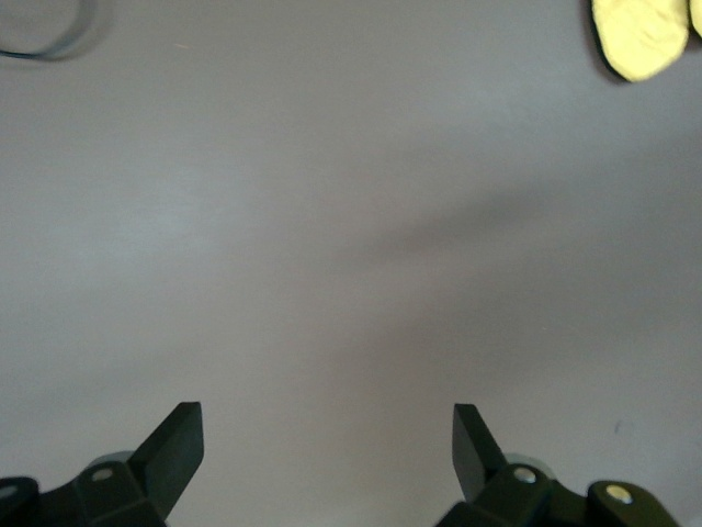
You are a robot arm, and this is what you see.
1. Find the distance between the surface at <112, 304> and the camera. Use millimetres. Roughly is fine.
464
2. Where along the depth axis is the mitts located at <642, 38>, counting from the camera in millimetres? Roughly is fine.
441
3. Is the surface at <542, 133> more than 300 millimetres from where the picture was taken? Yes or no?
yes
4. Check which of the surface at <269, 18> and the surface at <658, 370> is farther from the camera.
surface at <658, 370>
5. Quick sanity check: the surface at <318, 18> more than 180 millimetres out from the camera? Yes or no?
yes
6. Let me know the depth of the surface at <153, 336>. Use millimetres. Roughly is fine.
475
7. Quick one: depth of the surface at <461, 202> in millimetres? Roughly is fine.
473
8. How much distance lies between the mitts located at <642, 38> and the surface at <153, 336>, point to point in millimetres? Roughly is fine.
615
